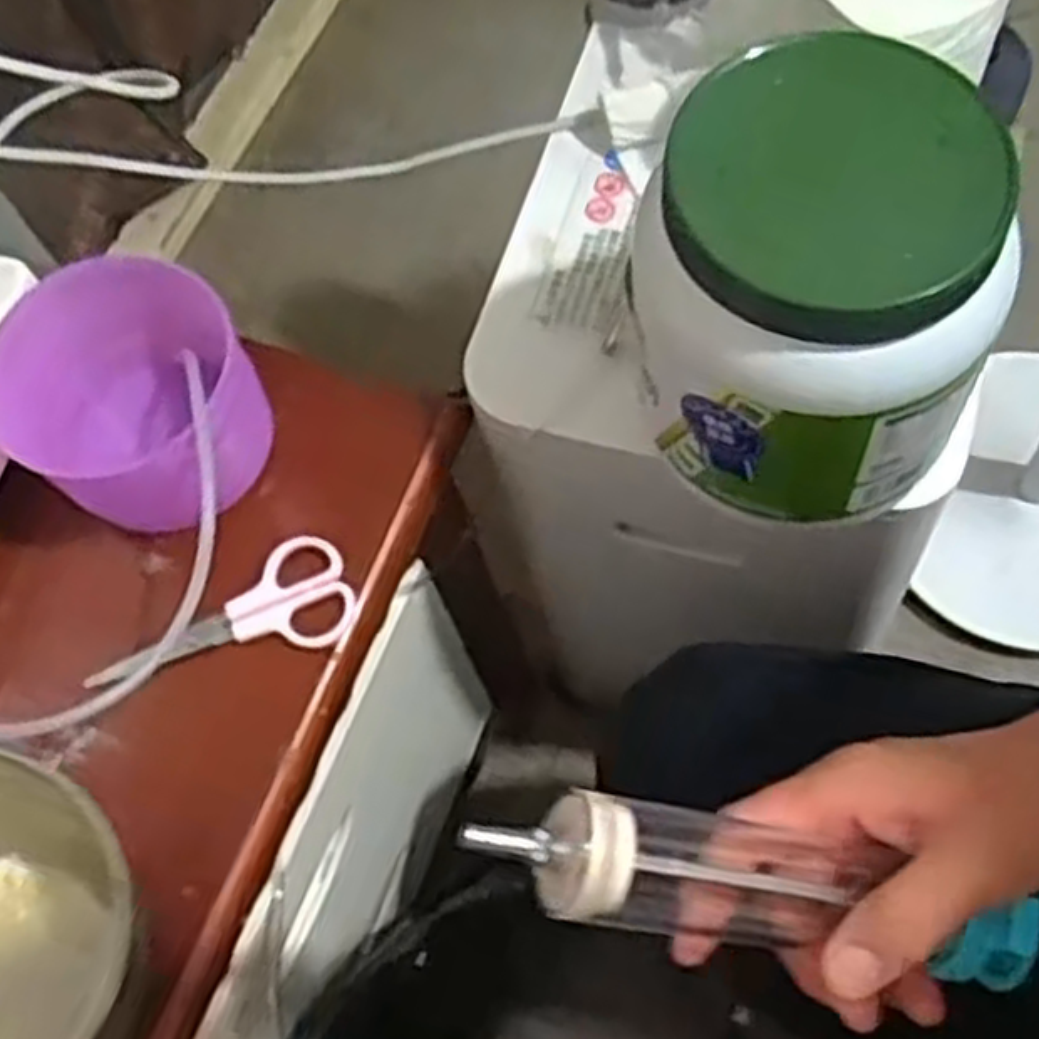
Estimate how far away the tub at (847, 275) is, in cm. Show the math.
Endpoints: (822, 29), (822, 521)
Real span ≈ 18.7 cm
Span in pixels = 521 − 29 = 492 px
Focal length ≈ 1200 px
Depth = focal length × real span / span in pixels = 1200 × 18.7 / 492 = 45.6 cm
